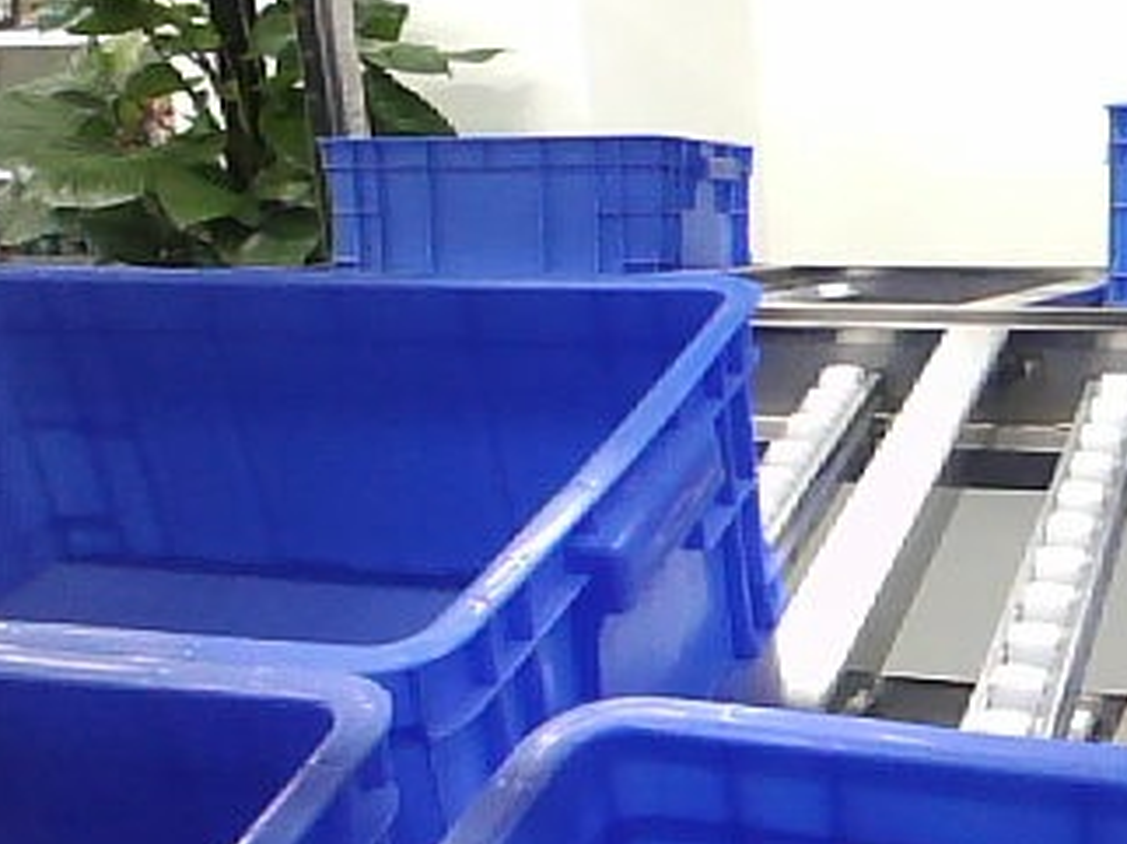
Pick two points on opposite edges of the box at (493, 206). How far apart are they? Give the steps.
Actual span ≈ 47.0 cm
Endpoints: (334, 206), (747, 206)
Apparent span = 747 - 334 = 413 px
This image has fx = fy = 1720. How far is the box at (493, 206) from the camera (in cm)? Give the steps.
Distance from the camera = focal length * actual span / apparent span = 1720 * 47.0 / 413 = 195.7 cm
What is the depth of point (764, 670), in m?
0.744
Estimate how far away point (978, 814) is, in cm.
43.1
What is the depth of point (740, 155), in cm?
208.3
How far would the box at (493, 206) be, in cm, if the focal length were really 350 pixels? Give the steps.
Distance from the camera = focal length * actual span / apparent span = 350 * 47.0 / 413 = 39.8 cm
